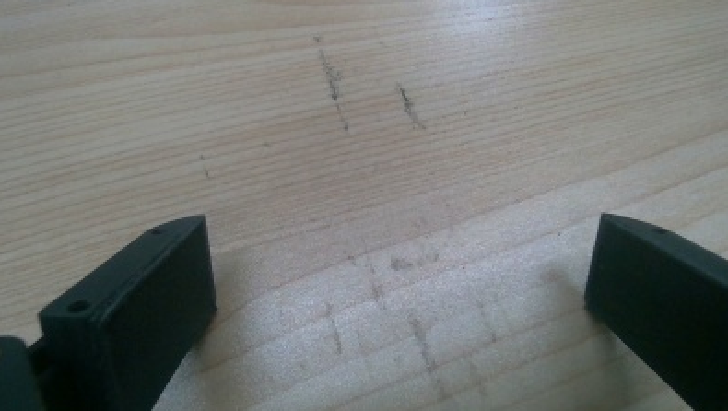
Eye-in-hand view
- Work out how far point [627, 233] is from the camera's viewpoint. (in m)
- 0.076 m
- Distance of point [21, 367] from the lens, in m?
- 0.049 m
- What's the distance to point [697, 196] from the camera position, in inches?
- 4.4 in
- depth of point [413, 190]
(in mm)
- 112 mm
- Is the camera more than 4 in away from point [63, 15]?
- Yes
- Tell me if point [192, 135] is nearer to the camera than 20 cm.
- Yes
